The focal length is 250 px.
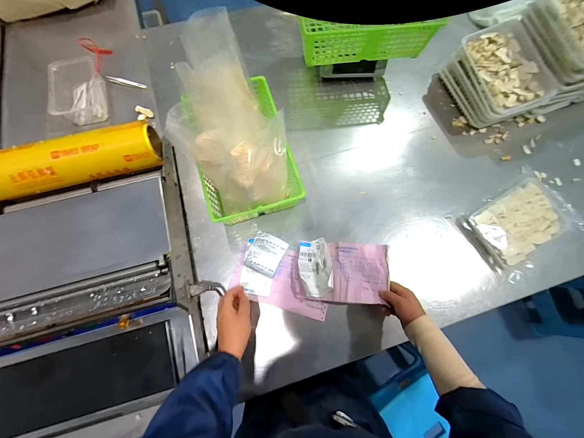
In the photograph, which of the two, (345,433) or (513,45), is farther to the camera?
(513,45)

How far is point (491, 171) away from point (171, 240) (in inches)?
33.05

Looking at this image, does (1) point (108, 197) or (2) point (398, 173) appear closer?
(1) point (108, 197)

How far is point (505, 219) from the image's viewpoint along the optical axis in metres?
0.621

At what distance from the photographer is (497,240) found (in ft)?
1.960

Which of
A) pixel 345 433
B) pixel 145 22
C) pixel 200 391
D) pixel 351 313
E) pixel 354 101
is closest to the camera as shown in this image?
pixel 345 433

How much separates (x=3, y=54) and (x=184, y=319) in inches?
37.79

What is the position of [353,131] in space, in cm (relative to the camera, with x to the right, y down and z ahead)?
(17.8, -25.4, 71.0)

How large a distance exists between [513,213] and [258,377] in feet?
2.419

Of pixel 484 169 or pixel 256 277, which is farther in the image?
pixel 484 169

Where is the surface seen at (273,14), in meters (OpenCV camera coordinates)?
(-0.062, -0.676, 0.813)

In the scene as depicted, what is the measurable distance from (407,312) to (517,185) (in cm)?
49.3

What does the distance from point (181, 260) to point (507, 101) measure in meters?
0.889

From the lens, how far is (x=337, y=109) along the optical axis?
2.348 feet

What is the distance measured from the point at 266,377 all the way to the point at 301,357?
87 millimetres

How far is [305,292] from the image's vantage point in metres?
0.568

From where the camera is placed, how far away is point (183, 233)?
23.17 inches

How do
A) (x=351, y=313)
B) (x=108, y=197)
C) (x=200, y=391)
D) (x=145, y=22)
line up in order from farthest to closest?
(x=145, y=22) → (x=351, y=313) → (x=108, y=197) → (x=200, y=391)

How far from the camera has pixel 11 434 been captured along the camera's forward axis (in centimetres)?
46.3

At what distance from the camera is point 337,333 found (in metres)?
0.557

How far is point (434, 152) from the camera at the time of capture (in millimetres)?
678

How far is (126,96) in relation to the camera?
2.305 feet

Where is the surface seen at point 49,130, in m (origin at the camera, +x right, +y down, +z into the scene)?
(-0.657, -0.240, 0.667)
